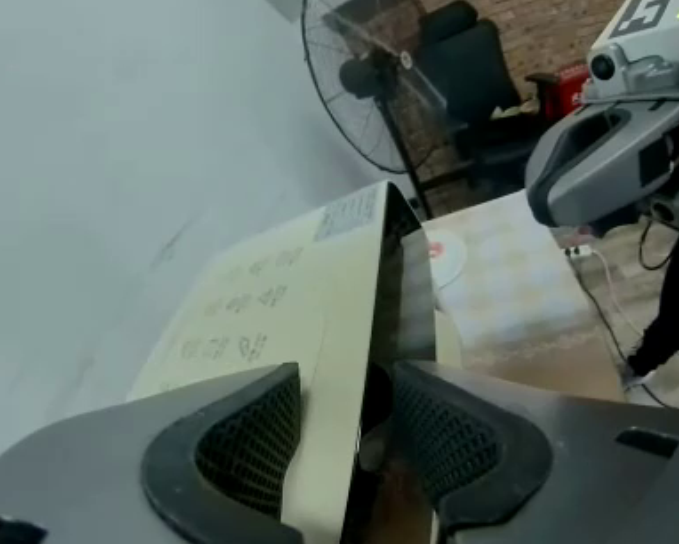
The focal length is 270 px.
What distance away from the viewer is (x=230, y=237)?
1.875 ft

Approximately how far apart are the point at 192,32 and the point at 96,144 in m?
0.49

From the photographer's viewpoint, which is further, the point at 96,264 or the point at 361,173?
the point at 361,173

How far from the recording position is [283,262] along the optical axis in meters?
0.15

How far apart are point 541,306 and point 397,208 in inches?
11.26

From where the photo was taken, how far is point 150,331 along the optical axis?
39.4 cm

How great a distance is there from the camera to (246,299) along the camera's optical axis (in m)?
0.15

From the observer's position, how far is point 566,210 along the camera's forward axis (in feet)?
0.34

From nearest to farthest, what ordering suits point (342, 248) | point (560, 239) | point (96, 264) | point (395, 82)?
point (342, 248), point (96, 264), point (395, 82), point (560, 239)

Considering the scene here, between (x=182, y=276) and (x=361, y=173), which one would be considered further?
(x=361, y=173)

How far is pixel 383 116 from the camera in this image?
0.89m

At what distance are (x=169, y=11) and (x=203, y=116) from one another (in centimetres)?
35.9

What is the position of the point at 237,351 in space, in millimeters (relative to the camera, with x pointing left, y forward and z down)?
(52, 133, 42)

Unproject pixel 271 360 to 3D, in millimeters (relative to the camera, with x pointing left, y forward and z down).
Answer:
(31, 122, 41)

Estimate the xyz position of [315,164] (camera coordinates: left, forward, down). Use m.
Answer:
(0.093, 0.967, -0.410)

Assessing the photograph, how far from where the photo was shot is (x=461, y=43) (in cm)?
100.5

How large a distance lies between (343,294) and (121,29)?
75.0cm

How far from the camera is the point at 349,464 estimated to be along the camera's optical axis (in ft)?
0.28

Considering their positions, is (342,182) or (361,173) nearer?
(342,182)

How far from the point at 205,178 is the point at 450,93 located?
53.17 inches

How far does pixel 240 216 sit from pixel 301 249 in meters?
0.52

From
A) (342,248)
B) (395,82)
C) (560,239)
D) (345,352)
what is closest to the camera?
(345,352)

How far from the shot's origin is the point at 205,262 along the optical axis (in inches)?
19.94
